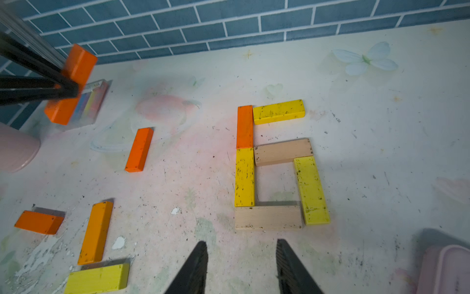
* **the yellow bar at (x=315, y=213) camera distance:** 21.7 centimetres
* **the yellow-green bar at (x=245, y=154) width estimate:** 2.9 centimetres
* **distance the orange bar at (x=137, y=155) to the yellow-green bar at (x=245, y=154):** 21.5 centimetres
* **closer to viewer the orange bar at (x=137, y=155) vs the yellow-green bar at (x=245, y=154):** the yellow-green bar
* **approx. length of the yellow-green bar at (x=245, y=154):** 8.8 centimetres
